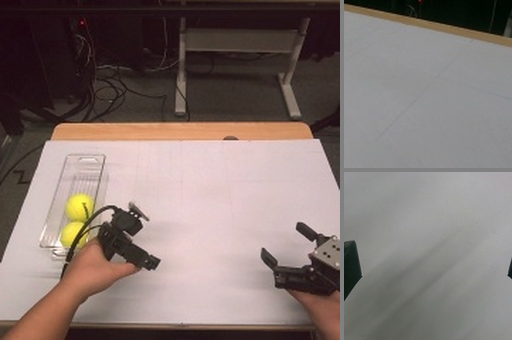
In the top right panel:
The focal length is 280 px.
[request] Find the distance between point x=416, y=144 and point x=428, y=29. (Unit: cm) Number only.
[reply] 29.3
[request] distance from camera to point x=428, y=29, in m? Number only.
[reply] 0.485
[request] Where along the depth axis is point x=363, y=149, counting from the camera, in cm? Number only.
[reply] 21.6
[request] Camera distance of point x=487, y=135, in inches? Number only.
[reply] 10.0
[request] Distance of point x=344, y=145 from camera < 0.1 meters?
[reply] No
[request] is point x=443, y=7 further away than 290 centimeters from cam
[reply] No
